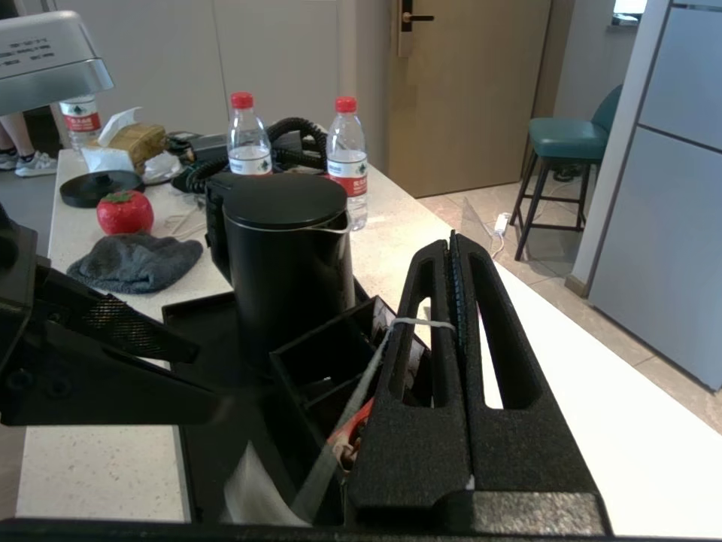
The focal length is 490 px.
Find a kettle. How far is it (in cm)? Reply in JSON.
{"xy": [279, 224], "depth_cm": 42.5}
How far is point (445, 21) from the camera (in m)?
2.484
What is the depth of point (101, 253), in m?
0.677
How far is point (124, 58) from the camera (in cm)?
197.8
